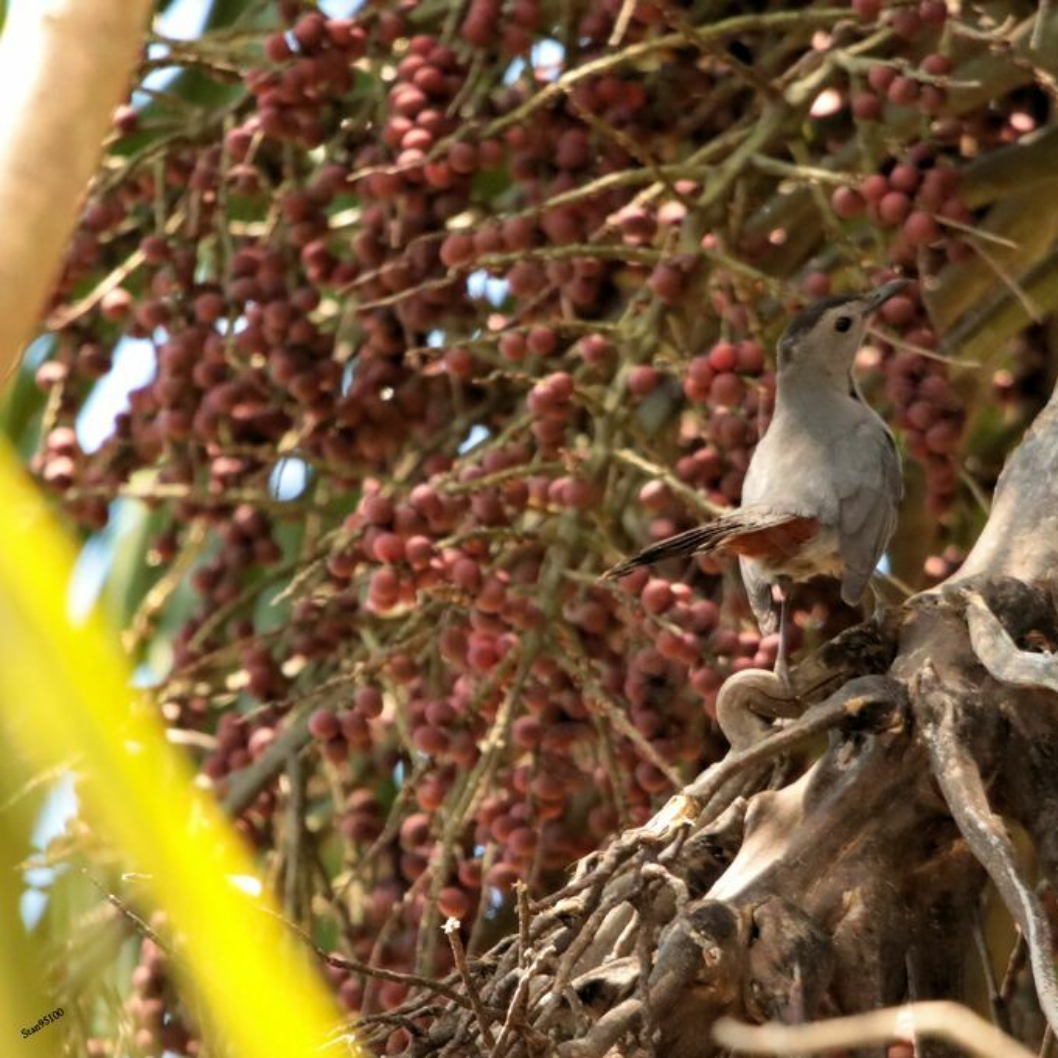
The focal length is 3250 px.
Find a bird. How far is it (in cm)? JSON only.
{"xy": [807, 473], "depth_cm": 124.7}
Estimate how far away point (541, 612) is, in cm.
120.4
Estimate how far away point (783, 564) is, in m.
1.23
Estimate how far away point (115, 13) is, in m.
0.64
